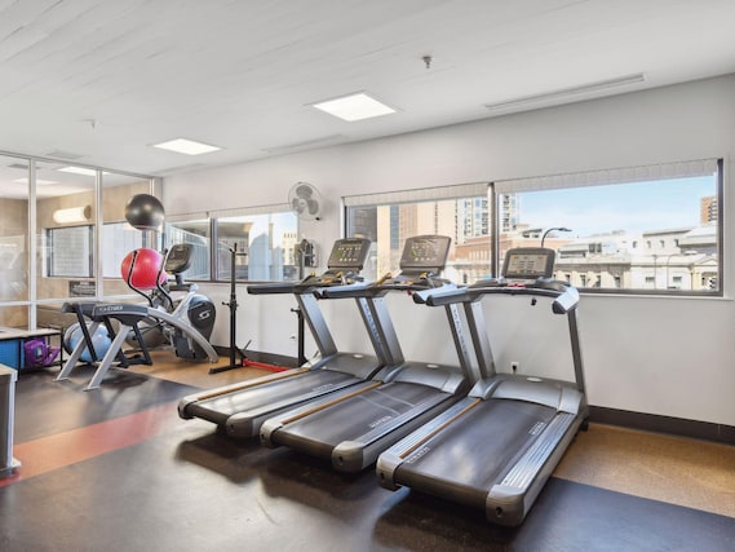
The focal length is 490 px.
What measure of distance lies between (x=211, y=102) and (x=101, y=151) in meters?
2.76

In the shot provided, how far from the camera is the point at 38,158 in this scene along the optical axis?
6.61 metres

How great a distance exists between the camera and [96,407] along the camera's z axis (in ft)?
15.5

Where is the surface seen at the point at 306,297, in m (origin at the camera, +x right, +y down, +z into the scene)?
(-0.66, 0.24, 5.28)

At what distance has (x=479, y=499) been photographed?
2524mm

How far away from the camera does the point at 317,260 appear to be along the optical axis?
6.20 meters

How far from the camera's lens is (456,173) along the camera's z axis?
5.07 meters

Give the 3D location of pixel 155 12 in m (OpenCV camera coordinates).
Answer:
(-1.24, -1.54, 2.86)

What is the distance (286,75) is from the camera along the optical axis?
3834mm

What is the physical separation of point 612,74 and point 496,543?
3406 mm

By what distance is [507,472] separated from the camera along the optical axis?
9.09ft

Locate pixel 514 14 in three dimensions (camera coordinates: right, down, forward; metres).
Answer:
(0.87, -1.54, 2.88)

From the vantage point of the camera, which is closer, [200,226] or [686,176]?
[686,176]

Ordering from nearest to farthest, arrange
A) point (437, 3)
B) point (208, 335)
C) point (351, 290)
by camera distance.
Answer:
point (437, 3) → point (351, 290) → point (208, 335)

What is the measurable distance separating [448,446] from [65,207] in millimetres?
8219

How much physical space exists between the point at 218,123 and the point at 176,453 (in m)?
3.24

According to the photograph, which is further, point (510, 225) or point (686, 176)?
point (510, 225)

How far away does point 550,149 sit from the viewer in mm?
4476

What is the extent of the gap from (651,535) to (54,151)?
732 cm

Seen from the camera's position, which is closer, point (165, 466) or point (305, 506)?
point (305, 506)

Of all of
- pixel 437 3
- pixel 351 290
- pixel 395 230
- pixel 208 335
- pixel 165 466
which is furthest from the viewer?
pixel 208 335

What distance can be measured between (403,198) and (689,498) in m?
3.70

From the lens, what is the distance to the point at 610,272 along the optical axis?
4.32 m
